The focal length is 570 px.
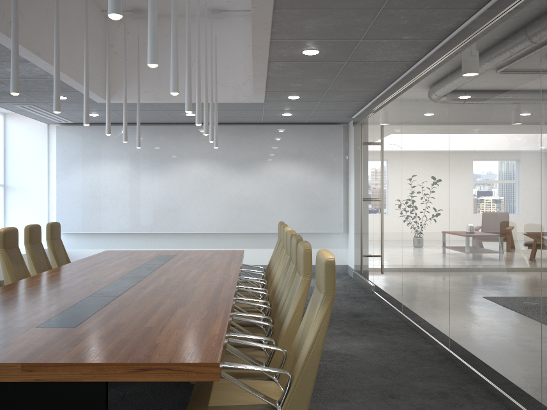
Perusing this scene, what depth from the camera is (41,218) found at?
1302cm

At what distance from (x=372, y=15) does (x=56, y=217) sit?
975 cm

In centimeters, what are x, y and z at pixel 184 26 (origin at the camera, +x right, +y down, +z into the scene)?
(-157, -316, 994)

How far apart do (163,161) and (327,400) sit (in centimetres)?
892

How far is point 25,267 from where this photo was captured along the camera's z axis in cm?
714

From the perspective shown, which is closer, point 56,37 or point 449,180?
point 56,37

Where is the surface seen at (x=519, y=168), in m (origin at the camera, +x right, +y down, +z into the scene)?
(1.98, -0.30, 4.62)

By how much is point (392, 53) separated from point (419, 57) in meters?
0.42

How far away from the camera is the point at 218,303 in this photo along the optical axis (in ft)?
15.2

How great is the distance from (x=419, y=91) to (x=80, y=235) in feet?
29.0

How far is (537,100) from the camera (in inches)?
170

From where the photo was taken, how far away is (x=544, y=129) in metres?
4.24

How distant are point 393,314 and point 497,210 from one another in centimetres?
397

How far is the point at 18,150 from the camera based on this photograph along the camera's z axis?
1298 cm

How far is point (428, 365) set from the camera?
6.01 m

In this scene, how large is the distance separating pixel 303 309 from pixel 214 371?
60.2 inches

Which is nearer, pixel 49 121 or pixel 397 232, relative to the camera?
pixel 397 232

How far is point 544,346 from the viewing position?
168 inches

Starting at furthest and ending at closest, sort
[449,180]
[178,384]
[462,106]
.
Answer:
[449,180]
[462,106]
[178,384]

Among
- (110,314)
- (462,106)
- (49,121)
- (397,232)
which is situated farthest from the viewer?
(49,121)

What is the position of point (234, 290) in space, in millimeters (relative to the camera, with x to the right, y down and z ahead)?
(-366, 801, 5306)

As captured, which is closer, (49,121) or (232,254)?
(232,254)

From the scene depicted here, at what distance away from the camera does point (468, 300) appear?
575 centimetres
